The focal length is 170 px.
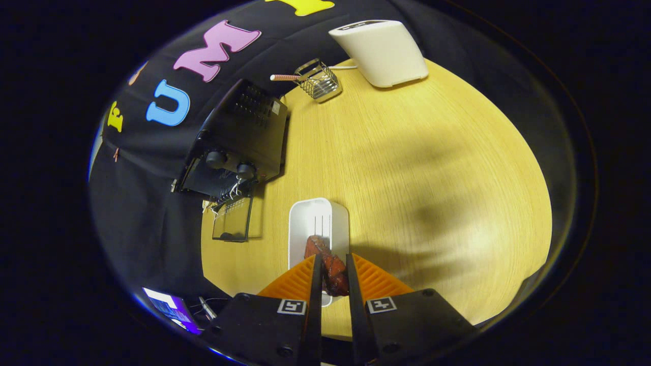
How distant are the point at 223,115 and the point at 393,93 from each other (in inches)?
12.39

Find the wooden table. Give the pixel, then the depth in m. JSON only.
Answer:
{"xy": [417, 168], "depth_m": 0.191}

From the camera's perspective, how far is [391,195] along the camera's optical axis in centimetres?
20.3

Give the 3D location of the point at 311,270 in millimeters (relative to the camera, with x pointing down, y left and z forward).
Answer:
(70, 14, 112)

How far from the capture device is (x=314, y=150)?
317 mm

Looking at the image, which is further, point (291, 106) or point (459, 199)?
point (291, 106)

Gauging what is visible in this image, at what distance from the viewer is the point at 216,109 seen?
0.218 m

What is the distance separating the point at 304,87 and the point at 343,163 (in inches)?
10.26

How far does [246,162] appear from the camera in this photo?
0.272 metres

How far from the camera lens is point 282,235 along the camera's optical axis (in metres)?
0.298

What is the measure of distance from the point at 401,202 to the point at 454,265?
115 mm

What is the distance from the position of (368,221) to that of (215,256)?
662 millimetres

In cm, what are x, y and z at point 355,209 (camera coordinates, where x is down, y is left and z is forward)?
(3.2, -3.4, 22.7)

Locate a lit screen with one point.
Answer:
(170, 307)

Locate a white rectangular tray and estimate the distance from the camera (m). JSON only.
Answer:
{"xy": [318, 218], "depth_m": 0.243}

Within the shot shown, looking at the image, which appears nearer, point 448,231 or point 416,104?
point 448,231

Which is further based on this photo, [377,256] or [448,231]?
[377,256]

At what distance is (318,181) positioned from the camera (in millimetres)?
284

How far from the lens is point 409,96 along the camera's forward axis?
22.3cm

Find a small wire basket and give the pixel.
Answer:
(319, 80)

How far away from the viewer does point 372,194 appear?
21.9cm

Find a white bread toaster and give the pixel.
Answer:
(381,51)

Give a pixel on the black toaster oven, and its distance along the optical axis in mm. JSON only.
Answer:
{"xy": [239, 137], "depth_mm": 251}
